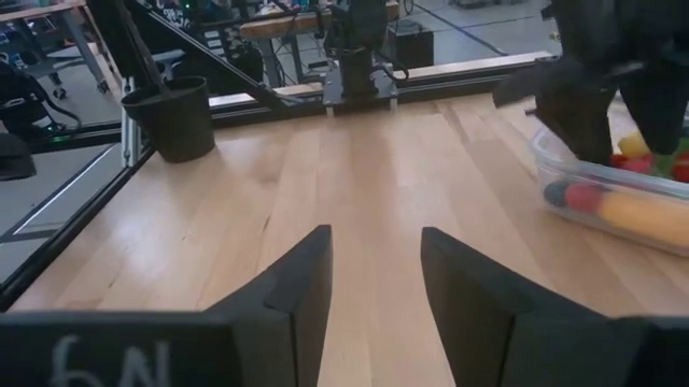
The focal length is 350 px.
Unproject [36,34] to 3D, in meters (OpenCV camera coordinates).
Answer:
(-3.121, -1.592, 3.509)

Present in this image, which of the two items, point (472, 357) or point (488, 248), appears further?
point (488, 248)

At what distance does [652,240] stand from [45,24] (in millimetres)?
4901

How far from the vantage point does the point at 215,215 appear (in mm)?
402

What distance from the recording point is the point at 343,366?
0.233 metres

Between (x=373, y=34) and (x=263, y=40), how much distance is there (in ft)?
4.775

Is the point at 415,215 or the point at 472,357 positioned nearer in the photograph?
the point at 472,357

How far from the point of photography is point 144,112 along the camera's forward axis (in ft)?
1.545

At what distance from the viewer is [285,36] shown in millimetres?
1736

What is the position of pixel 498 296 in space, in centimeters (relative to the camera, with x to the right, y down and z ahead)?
(2.8, 1.9, 6.3)

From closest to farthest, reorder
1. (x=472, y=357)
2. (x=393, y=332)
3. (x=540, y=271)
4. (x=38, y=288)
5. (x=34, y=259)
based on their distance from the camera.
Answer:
(x=472, y=357)
(x=393, y=332)
(x=540, y=271)
(x=38, y=288)
(x=34, y=259)

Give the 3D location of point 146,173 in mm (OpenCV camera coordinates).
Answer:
(-295, -27, 521)

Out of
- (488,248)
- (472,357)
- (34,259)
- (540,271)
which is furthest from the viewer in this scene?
(34,259)

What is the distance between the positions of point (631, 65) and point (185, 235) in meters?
0.427

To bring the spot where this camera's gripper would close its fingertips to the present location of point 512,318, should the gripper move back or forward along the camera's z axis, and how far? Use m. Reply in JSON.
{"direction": "back", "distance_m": 0.052}

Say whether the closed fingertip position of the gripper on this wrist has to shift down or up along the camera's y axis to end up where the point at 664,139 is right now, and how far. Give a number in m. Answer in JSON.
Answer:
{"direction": "up", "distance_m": 0.059}

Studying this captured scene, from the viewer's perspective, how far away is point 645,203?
264 mm

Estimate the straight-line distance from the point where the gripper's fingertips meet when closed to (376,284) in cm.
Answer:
18.7

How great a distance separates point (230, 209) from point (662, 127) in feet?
1.345

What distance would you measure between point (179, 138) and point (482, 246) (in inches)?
16.99

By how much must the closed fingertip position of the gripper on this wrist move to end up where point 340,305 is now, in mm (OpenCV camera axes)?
(-12, 72, 165)

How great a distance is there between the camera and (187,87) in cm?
54.7

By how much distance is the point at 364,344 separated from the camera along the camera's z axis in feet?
0.799

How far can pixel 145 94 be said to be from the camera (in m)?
0.535

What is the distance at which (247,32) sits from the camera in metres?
1.709

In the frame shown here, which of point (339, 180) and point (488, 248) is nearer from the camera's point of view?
point (488, 248)
